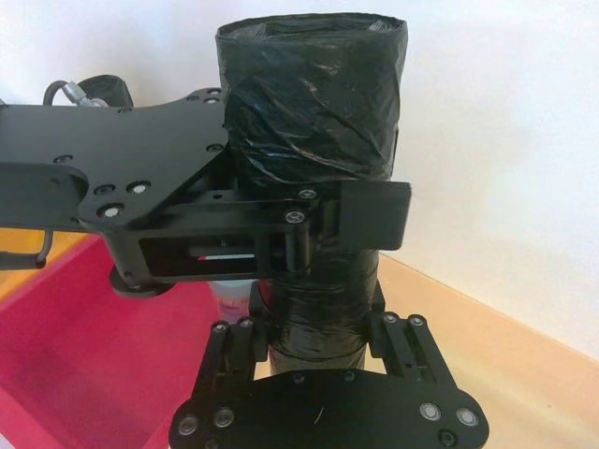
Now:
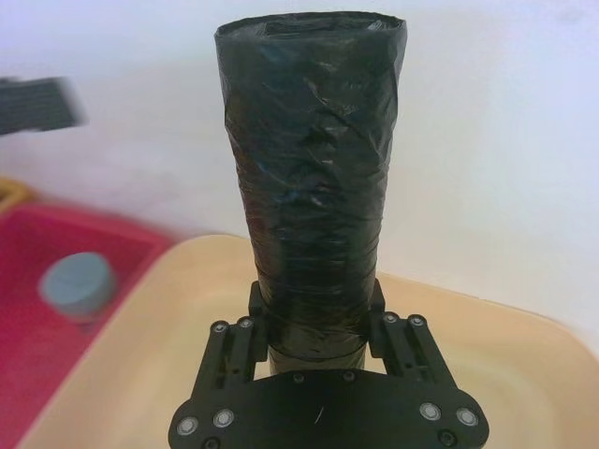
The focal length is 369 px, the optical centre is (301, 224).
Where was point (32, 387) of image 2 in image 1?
[169, 351]
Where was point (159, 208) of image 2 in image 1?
hidden
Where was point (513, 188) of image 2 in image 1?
out of view
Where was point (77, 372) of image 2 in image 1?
hidden
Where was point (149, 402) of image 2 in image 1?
hidden
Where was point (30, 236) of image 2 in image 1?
hidden
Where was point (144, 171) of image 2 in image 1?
hidden
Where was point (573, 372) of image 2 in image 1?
out of view
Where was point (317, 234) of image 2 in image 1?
moved
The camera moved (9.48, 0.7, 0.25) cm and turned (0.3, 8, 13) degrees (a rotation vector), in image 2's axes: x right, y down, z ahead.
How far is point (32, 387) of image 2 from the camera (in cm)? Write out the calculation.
In image 1: (169, 351)
Lens distortion: small
Corrected for the turn = (169, 351) rotated by (-0.3, -8, -13) degrees = (143, 395)
Parallax in x = 143 - 32 = 111 px
Pixels from centre = 143 - 301 = -158 px
Depth = (focal length * move right - pixels from centre * move ahead) / parallax = (369 * 9.48 - (-158) * 0.25) / 111 = (3498.12 - (-39.5)) / 111 = 3537.62 / 111 = 31.9 cm
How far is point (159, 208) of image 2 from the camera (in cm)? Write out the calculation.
In image 1: hidden, so can't triangulate
Estimated depth ~ 35.1 cm
